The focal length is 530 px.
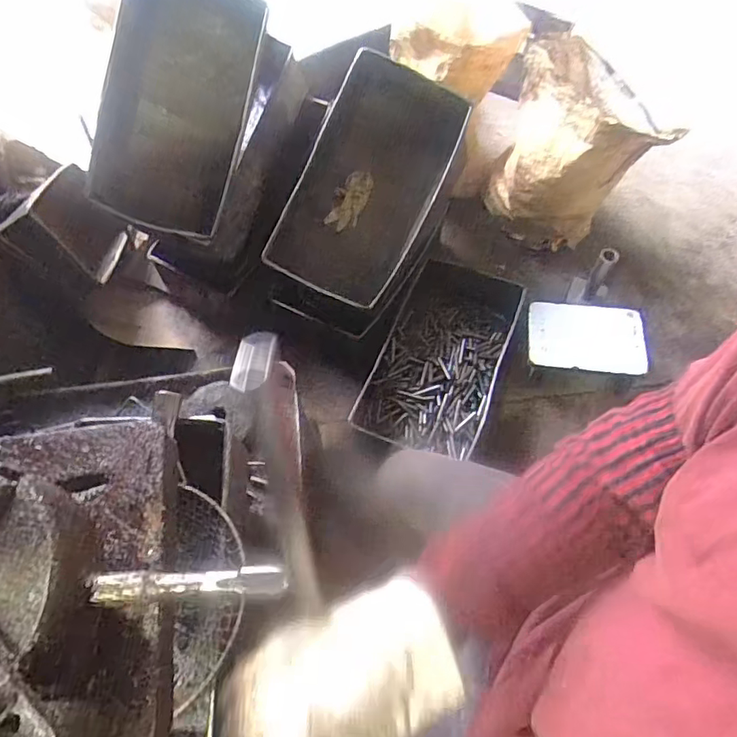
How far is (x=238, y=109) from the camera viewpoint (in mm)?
1571

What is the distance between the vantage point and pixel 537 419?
1.589 meters

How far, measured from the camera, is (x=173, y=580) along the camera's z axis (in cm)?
41.1

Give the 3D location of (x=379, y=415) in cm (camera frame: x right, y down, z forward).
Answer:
(3.0, 13.2, 150.0)

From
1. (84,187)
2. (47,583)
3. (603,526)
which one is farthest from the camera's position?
(84,187)

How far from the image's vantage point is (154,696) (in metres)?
0.414

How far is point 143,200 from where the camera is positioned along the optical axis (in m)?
1.709

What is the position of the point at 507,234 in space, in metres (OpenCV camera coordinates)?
(0.482, -0.463, 1.847)

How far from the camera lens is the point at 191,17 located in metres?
1.309

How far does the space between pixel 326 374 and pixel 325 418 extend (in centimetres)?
13.2

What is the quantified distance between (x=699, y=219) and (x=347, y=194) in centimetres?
131.6

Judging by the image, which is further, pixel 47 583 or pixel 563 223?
pixel 563 223

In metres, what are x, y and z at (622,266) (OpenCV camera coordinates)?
(0.896, -0.360, 1.876)

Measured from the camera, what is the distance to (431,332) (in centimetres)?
162.0

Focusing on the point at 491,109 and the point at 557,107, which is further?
the point at 491,109

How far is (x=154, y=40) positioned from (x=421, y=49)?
75.4cm

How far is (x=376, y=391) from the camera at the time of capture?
4.971ft

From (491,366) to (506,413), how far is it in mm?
165

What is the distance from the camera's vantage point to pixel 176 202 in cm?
177.7

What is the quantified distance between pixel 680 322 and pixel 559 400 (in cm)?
67.2

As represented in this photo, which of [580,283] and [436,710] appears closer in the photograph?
[436,710]

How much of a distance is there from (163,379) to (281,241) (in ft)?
1.923

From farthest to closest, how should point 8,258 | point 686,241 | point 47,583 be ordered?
point 686,241
point 8,258
point 47,583
